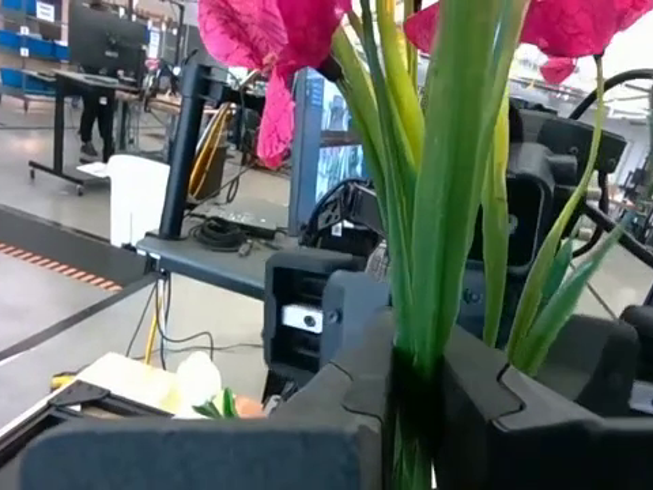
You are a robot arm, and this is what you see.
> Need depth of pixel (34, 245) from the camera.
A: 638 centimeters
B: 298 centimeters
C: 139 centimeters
B
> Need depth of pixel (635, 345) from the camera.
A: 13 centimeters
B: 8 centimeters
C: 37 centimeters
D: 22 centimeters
A
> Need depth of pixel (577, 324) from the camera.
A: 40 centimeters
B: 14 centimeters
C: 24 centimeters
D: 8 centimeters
B
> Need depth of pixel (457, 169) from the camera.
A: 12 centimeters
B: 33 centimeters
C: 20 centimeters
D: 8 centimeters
D
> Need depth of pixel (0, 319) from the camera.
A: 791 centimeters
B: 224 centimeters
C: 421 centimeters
B
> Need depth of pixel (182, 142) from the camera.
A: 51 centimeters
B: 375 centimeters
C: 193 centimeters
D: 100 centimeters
D
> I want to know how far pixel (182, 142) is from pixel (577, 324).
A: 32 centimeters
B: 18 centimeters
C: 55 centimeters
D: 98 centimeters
D
